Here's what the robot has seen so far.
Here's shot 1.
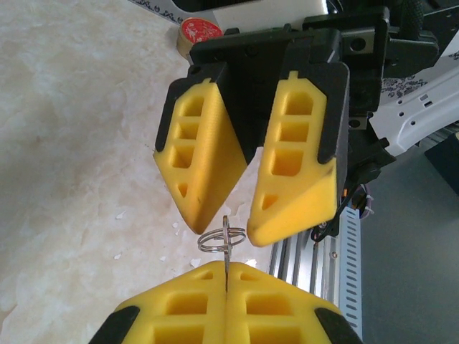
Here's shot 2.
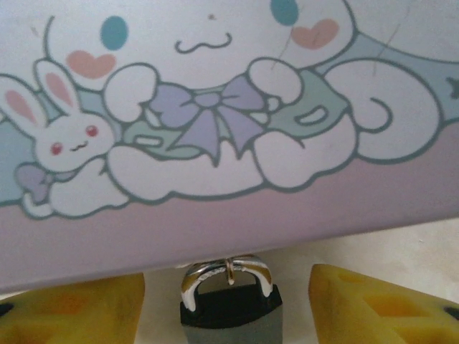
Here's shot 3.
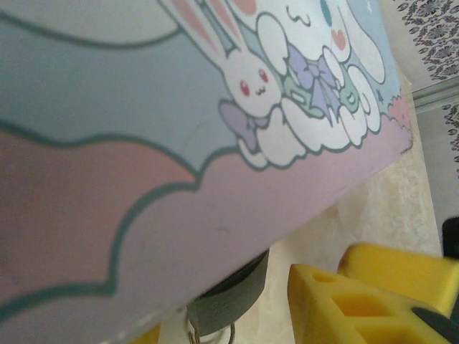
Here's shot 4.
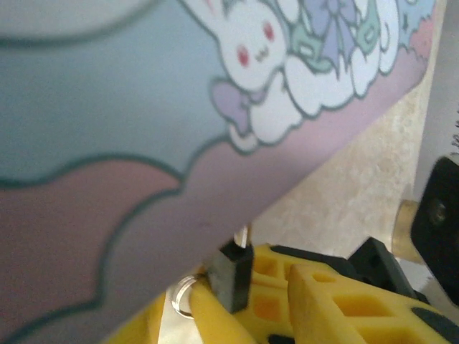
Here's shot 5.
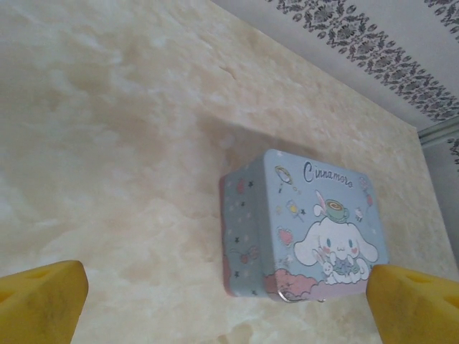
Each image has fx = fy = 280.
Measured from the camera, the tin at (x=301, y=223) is 0.248 metres away.
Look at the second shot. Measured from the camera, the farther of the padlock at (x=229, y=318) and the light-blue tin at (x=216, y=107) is the padlock.
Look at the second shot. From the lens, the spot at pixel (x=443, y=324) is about 0.058 metres away.
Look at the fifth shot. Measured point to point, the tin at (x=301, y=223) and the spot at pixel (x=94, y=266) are 0.172 metres apart.
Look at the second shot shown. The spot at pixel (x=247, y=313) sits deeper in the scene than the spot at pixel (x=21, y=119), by 0.033 metres.
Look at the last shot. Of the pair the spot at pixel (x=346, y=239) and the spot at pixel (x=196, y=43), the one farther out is the spot at pixel (x=196, y=43).
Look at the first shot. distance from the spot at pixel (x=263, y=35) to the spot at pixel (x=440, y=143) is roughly 0.698 metres
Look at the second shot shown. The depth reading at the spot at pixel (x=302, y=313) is 0.109 metres.
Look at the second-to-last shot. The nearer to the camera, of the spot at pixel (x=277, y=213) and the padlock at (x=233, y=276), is the padlock at (x=233, y=276).
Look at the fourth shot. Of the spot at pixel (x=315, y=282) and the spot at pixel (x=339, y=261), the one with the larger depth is the spot at pixel (x=339, y=261).
